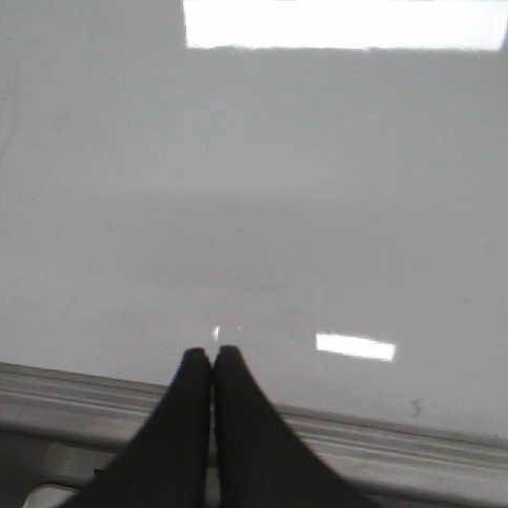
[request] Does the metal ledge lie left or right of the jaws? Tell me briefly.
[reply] To center on the metal ledge, the arm must translate left.
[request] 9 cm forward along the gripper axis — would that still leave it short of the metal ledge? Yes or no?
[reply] No
